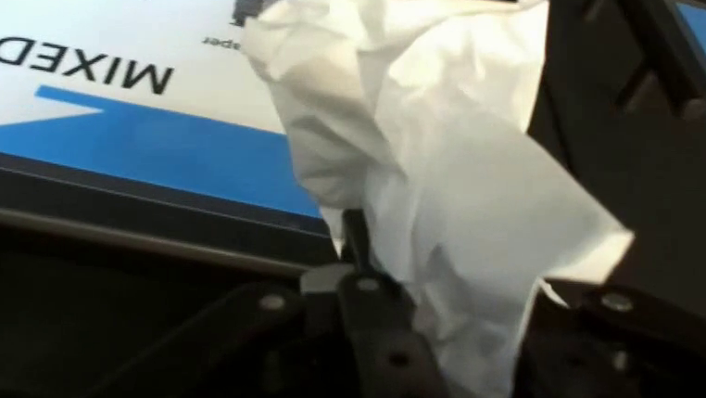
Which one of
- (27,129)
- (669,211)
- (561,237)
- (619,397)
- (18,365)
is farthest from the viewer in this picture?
(18,365)

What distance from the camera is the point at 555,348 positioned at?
0.106 meters

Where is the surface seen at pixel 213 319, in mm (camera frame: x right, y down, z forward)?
(-24, 20, 114)

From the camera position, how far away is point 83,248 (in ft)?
0.717

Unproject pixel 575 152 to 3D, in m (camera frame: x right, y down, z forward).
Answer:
(0.092, -0.020, 0.297)

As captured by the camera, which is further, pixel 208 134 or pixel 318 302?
pixel 208 134

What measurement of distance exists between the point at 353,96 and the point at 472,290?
43mm

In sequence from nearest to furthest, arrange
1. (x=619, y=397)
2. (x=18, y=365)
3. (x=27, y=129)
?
1. (x=619, y=397)
2. (x=27, y=129)
3. (x=18, y=365)

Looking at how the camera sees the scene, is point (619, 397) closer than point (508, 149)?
Yes

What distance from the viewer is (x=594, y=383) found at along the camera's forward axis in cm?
9.9

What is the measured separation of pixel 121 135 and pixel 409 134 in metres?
0.144

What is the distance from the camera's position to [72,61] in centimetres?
25.8

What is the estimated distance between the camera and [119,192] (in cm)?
22.4

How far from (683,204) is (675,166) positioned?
24mm

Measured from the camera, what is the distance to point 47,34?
0.265 m

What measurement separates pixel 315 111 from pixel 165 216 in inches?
4.03

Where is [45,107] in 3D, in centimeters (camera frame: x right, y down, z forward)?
(-11.3, -3.4, 23.9)

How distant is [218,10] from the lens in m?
0.304

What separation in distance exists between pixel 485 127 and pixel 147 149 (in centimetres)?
14.6

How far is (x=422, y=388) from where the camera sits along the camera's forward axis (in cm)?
9.5

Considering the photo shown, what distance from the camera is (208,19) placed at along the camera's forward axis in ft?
0.977

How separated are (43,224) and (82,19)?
0.109 m

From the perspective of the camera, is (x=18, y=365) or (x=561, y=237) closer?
(x=561, y=237)
